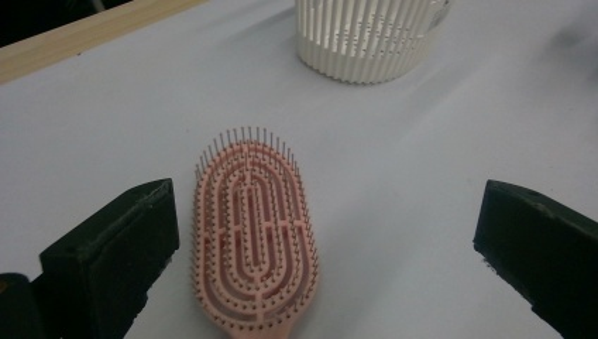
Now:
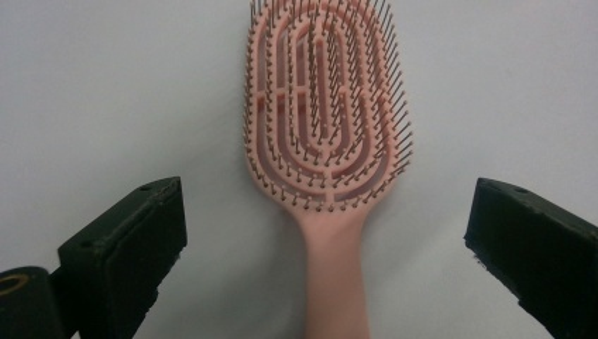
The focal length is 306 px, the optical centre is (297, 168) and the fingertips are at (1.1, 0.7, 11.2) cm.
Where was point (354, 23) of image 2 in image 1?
[275, 172]
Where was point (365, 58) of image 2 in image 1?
[285, 197]
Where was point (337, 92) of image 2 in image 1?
[264, 227]
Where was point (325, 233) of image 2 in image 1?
out of view
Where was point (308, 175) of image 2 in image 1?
[243, 300]
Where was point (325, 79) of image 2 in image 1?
[254, 218]
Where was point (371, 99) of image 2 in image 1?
[292, 229]
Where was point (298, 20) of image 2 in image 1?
[232, 175]
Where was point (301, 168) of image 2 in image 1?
[237, 295]
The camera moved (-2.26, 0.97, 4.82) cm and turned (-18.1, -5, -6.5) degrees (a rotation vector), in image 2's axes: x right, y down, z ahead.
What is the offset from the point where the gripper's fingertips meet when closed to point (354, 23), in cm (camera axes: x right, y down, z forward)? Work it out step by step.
In image 1: (275, 172)
Lens distortion: small
Corrected for the turn = (275, 172) rotated by (18.1, 5, 6.5) degrees = (307, 72)
Disparity in y = 72 − 23 = 49 px
Pixels from centre = 72 − 168 = -96 px
Depth = (focal length × move down − pixels from centre × move ahead) / disparity = (306 × 0.97 − (-96) × 4.82) / 49 = (296.82 − (-462.72)) / 49 = 759.54 / 49 = 15.5 cm
Right of the camera = (x − centre x) × depth / focal length = (354 − 297) × 15.5 / 306 = 2.9 cm
Down from the camera = (y − centre y) × depth / focal length = (23 − 168) × 15.5 / 306 = -7.3 cm
Offset = (right, down, depth) − fingertips = (2.9, -7.3, 15.5) − (1.1, 0.7, 11.2) = (1.8, -8.0, 4.3) cm
Between the fingers? no
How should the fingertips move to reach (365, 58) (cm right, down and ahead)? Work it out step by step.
In image 1: (285, 197)
Lens distortion: small
Corrected for the turn = (285, 197) rotated by (18.1, 5, 6.5) degrees = (314, 99)
Disparity in x = 314 − 365 = -51 px
Pixels from centre = 314 − 297 = 17 px
Depth = (focal length × move right − pixels from centre × move ahead) / disparity = (306 × (-2.26) − 17 × 4.82) / (-51) = (-691.56 − 81.94) / (-51) = -773.5 / (-51) = 15.2 cm
Right of the camera = (x − centre x) × depth / focal length = (365 − 297) × 15.2 / 306 = 3.4 cm
Down from the camera = (y − centre y) × depth / focal length = (58 − 168) × 15.2 / 306 = -5.5 cm
Offset = (right, down, depth) − fingertips = (3.4, -5.5, 15.2) − (1.1, 0.7, 11.2) = (2.3, -6.2, 4.0) cm
Between the fingers? no
